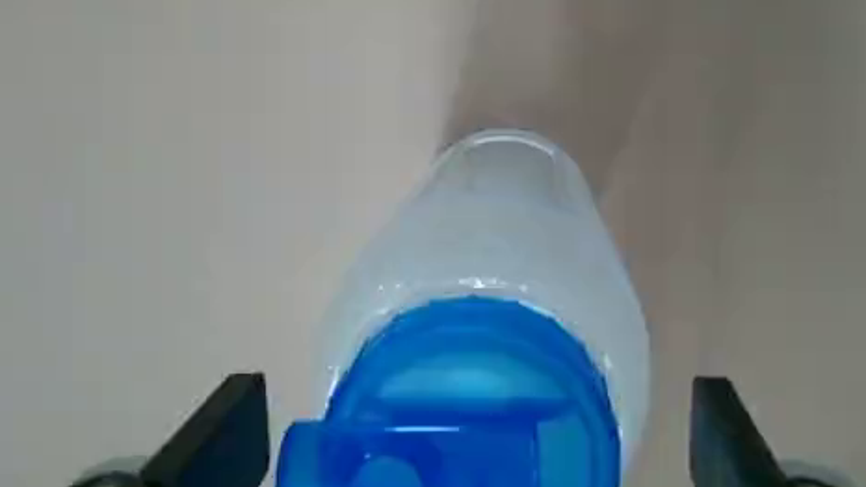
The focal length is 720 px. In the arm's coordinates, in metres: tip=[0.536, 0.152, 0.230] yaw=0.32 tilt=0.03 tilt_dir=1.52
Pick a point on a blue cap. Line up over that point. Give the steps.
Blue cap: at (454, 467)
Where the gripper would land: (483, 387)
Offset right in the image ≈ -0.005 m
Offset up in the image ≈ -0.010 m
Image right, in the arm's axes = (cos(yaw), sin(yaw)) = (cos(0.32), sin(0.32)) = (0.949, 0.315)
Image up, in the arm's axes = (-sin(yaw), cos(yaw)) = (-0.315, 0.949)
Move = offset right × image right + offset up × image up = -0.005 × (0.949, 0.315) + (-0.010) × (-0.315, 0.949) = (-0.002, -0.011) m
Goal = tip + move = (0.536, 0.152) + (-0.002, -0.011) = (0.534, 0.141) m
Distance to move = √((-0.002)² + (-0.011)²) = 0.011 m
Lined up to begin with (within 0.02 m)? 0.011 < 0.02, so yes
